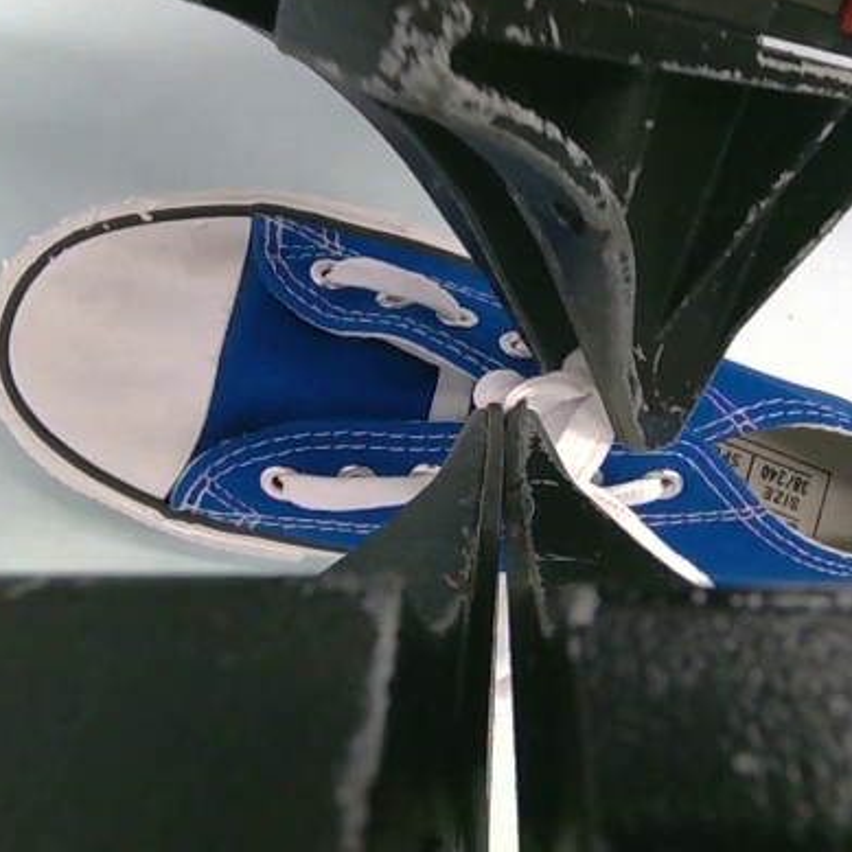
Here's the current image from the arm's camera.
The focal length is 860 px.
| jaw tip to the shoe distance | 3 in |
